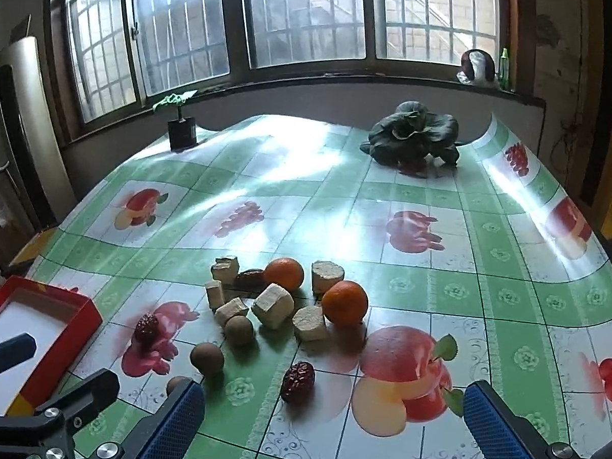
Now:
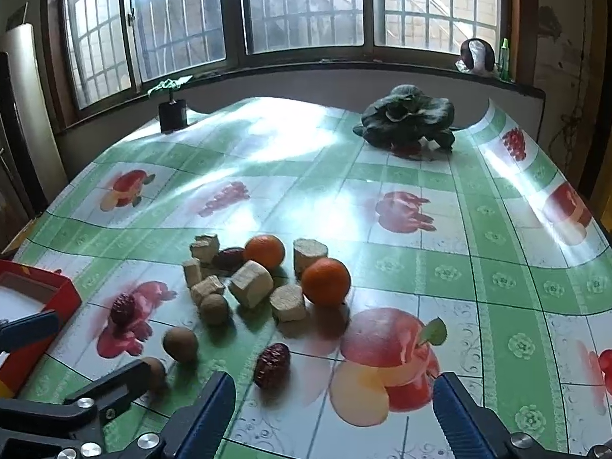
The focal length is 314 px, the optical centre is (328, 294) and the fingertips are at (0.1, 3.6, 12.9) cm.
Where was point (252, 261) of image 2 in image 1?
[273, 284]
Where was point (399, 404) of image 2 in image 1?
[415, 415]
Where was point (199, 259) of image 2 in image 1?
[221, 281]
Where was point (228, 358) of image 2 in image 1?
[254, 376]
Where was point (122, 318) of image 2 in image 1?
[147, 338]
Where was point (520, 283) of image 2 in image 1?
[524, 299]
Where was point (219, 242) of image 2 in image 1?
[239, 264]
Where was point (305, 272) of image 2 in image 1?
[324, 295]
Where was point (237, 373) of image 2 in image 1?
[264, 390]
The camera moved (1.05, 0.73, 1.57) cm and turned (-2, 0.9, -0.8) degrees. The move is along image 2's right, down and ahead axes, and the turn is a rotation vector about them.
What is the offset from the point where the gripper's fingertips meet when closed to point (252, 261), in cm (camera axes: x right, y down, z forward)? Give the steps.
Same point in image 1: (273, 284)
Lens distortion: too large to triangulate
Estimated depth ≈ 23.1 cm
Right of the camera ≈ -5.8 cm
Down from the camera ≈ -2.4 cm
Offset = (right, down, depth) - fingertips = (-5.8, -2.4, 23.1) - (0.1, 3.6, 12.9) = (-5.9, -6.0, 10.2) cm
Between the fingers? no
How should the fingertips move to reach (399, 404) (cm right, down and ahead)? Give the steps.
Same point in image 1: (415, 415)
Lens distortion: too large to triangulate
Estimated depth ≈ 17.2 cm
Right of the camera ≈ 4.1 cm
Down from the camera ≈ 6.5 cm
Offset = (right, down, depth) - fingertips = (4.1, 6.5, 17.2) - (0.1, 3.6, 12.9) = (4.0, 2.9, 4.3) cm
Between the fingers? no
